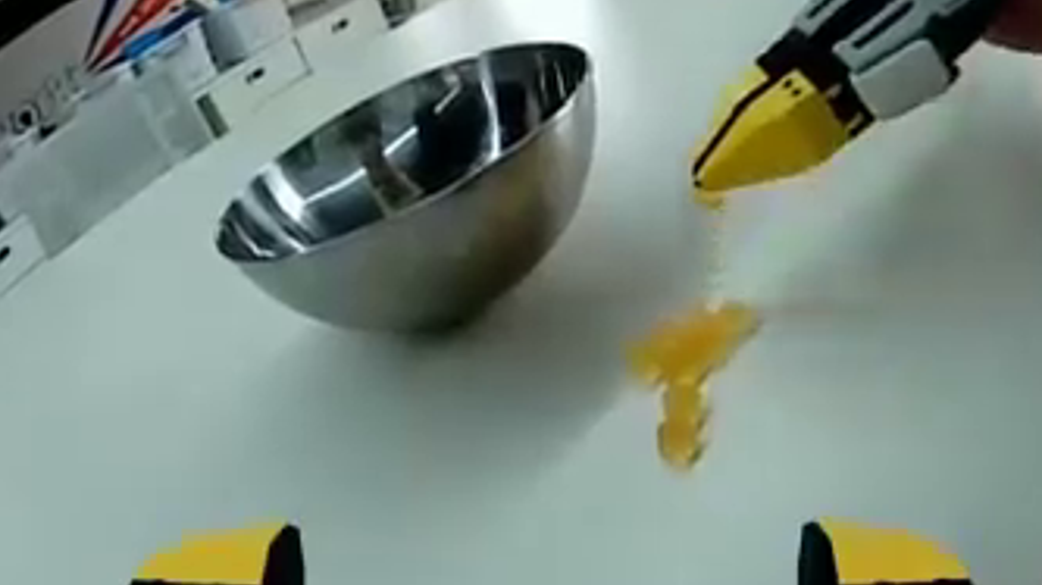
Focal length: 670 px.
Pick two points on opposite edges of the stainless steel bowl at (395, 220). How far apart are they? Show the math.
Actual size ≈ 15.4 cm
Edges: (266, 291), (592, 116)
Apparent size = √((592 − 266)² + (291 − 116)²) = 370 px
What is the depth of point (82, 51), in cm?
628.3
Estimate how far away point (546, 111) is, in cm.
34.8
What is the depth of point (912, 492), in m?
0.163
